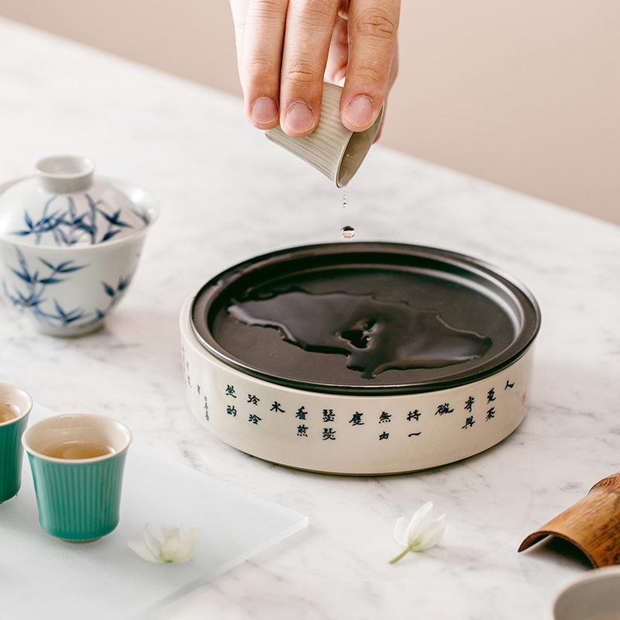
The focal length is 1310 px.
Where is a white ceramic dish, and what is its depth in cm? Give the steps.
Pixel: (339, 395)
Edges: (184, 364), (531, 358)
Span in the image = sqrt((531 - 184)**2 + (364 - 358)**2) = 347 px
True span ~ 18.3 cm
Distance from the camera = focal length * true span / span in the image = 1310 * 18.3 / 347 = 69.1 cm
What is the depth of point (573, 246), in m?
0.956
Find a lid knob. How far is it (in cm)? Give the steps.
Pixel: (65, 173)
Edges: (36, 174), (94, 171)
Span in the image = sqrt((94 - 36)**2 + (174 - 171)**2) = 58 px
True span ~ 3.4 cm
Distance from the camera = focal length * true span / span in the image = 1310 * 3.4 / 58 = 76.8 cm
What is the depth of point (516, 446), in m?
0.712
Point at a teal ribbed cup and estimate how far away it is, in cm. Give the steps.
Pixel: (78, 479)
Edges: (75, 414), (80, 541)
Span in the image = sqrt((80 - 75)**2 + (541 - 414)**2) = 127 px
True span ~ 5.9 cm
Distance from the camera = focal length * true span / span in the image = 1310 * 5.9 / 127 = 60.9 cm
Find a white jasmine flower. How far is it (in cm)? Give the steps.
Pixel: (167, 545)
Edges: (129, 547), (198, 542)
Span in the image = sqrt((198 - 129)**2 + (547 - 542)**2) = 69 px
True span ~ 3.2 cm
Distance from the camera = focal length * true span / span in the image = 1310 * 3.2 / 69 = 60.8 cm
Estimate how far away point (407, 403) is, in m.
0.653
